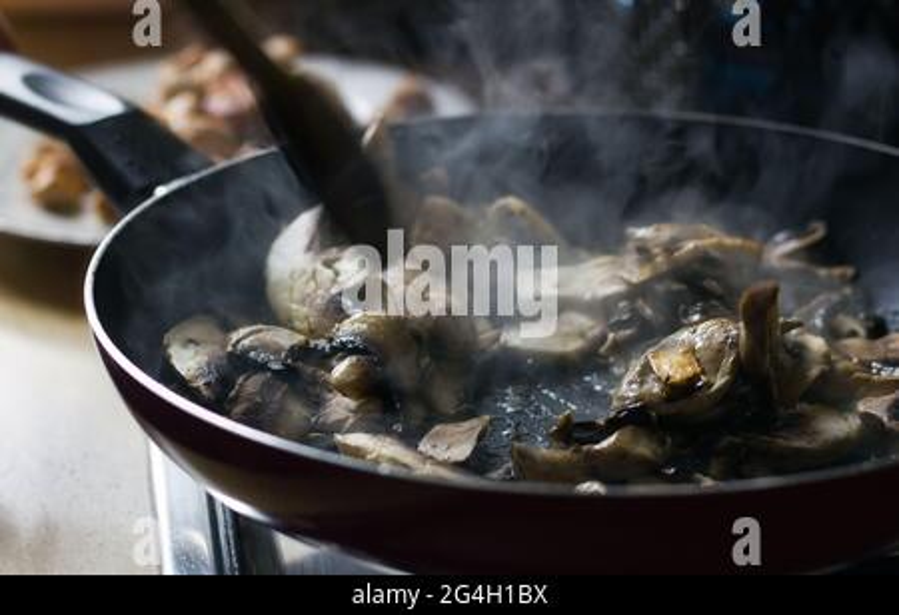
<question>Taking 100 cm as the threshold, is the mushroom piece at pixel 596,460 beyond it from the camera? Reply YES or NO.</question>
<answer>NO</answer>
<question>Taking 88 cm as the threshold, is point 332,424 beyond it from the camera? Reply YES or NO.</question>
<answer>NO</answer>
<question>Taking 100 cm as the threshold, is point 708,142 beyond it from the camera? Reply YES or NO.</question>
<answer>NO</answer>
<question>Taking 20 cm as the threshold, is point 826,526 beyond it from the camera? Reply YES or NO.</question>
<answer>YES</answer>
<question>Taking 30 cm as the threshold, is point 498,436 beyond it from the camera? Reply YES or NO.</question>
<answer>YES</answer>
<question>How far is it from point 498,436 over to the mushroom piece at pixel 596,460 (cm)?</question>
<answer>Approximately 5.0 cm.</answer>
